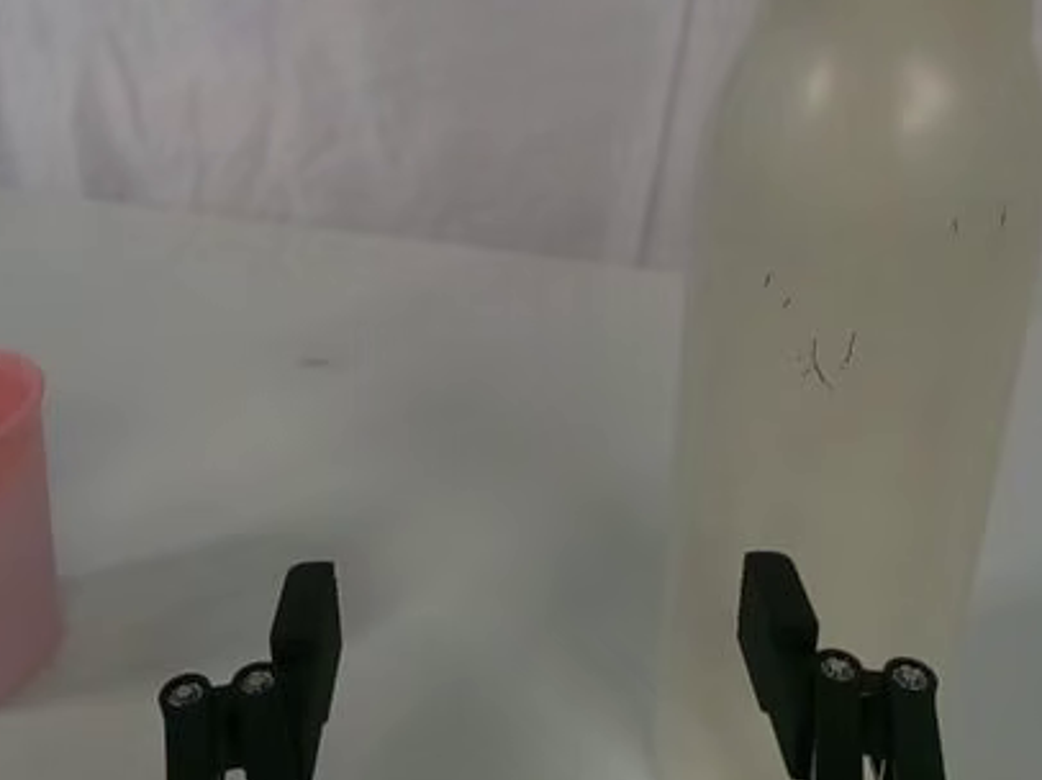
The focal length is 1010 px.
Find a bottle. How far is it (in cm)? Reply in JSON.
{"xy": [879, 180], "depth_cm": 17.2}
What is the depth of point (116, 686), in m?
0.284
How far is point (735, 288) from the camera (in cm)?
19.1
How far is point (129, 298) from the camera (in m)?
0.534
